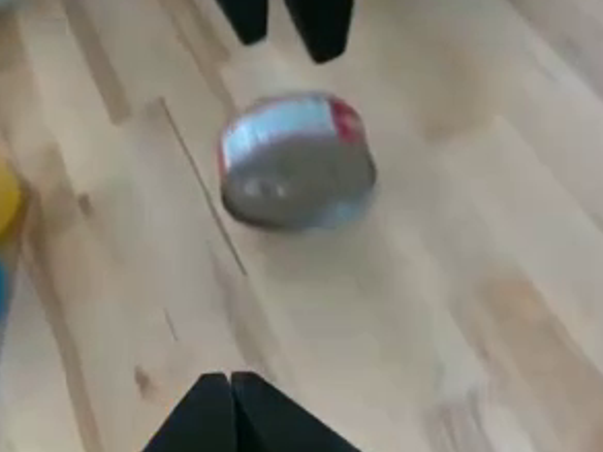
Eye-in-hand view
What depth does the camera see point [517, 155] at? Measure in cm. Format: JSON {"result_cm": 40.8}
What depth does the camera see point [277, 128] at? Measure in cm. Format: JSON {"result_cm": 34.7}
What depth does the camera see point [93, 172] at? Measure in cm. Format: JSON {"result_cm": 47.1}
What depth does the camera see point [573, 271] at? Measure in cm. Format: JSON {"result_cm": 37.1}
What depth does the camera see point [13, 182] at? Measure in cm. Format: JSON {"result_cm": 46.2}
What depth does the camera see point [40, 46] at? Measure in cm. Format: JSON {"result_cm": 55.2}
